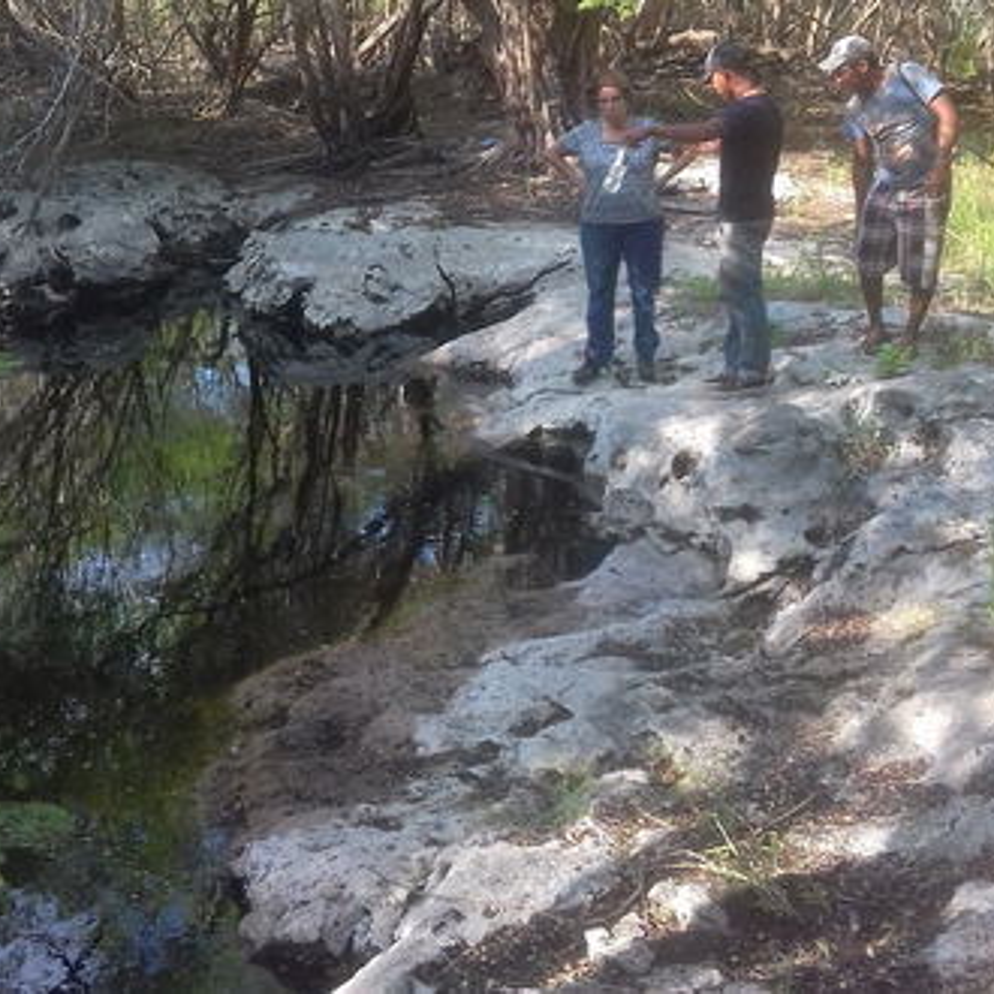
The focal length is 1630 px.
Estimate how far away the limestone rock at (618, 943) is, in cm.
408.2
